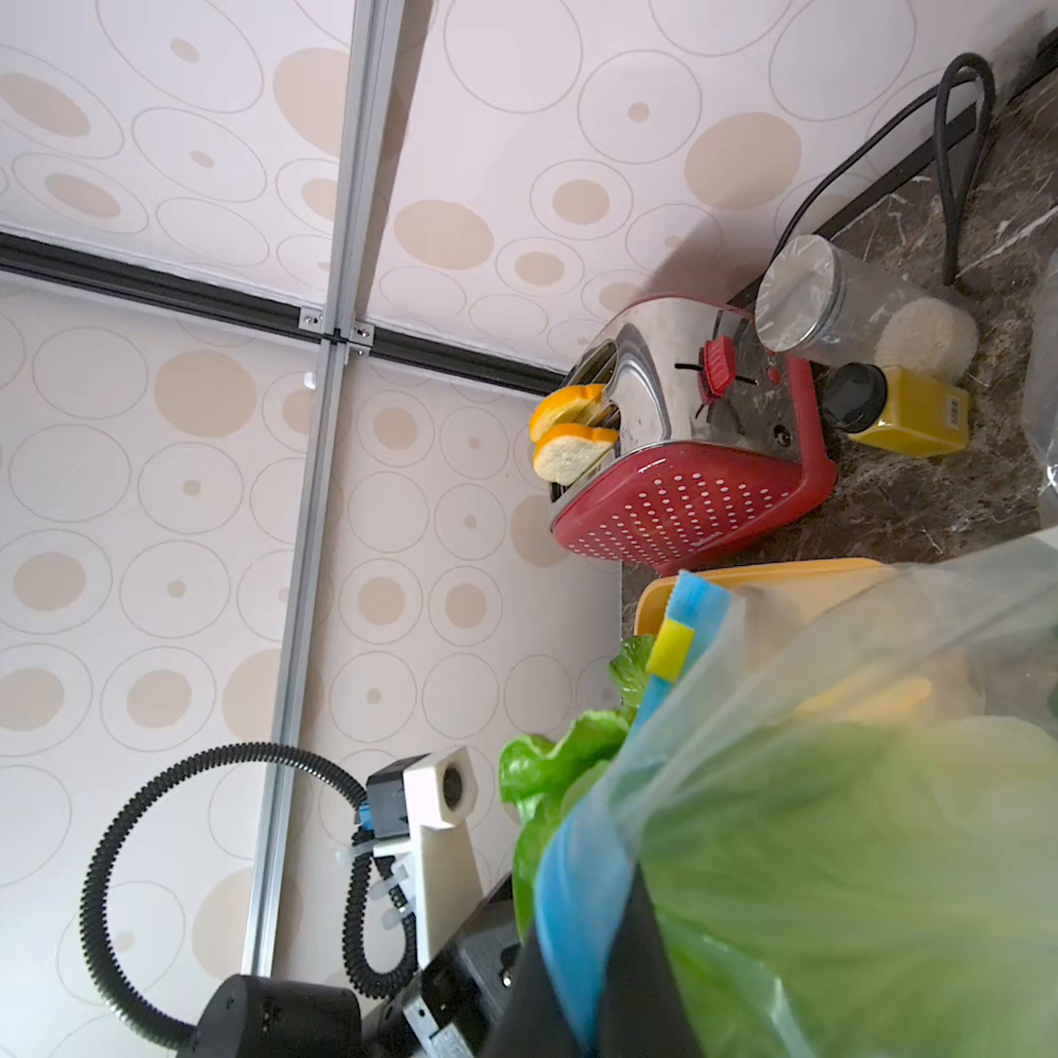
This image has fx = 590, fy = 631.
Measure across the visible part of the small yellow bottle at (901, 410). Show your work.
Physical span ~ 11.0 cm
Edges: (824, 390), (968, 428)
Span in pixels = sqrt((968 - 824)**2 + (428 - 390)**2) = 149 px
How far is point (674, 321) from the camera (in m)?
0.505
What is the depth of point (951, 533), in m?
0.433
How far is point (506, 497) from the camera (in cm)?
88.4
